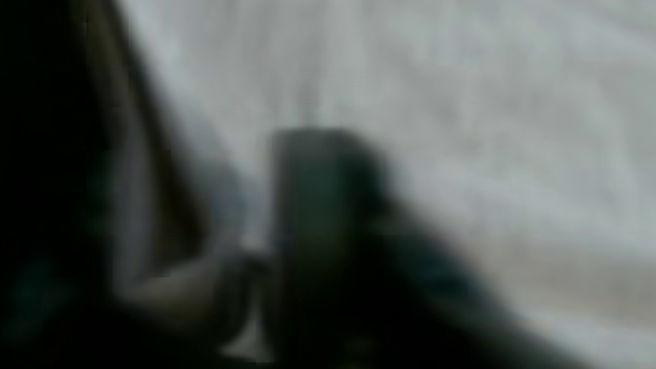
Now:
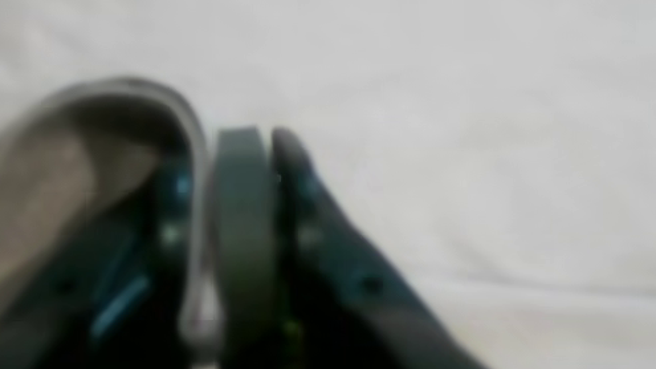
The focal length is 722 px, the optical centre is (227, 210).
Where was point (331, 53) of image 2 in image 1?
out of view
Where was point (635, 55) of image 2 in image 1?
out of view
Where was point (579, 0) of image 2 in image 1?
out of view
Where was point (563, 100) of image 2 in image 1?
out of view
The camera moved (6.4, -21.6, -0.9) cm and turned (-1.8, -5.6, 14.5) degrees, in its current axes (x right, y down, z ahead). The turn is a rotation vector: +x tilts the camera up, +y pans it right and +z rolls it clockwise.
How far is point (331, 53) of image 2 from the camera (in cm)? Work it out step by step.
Same point in image 1: out of view, so can't triangulate
Depth ≈ 19.1 cm
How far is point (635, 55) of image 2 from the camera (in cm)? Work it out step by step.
Same point in image 1: out of view, so can't triangulate
Depth ≈ 22.3 cm
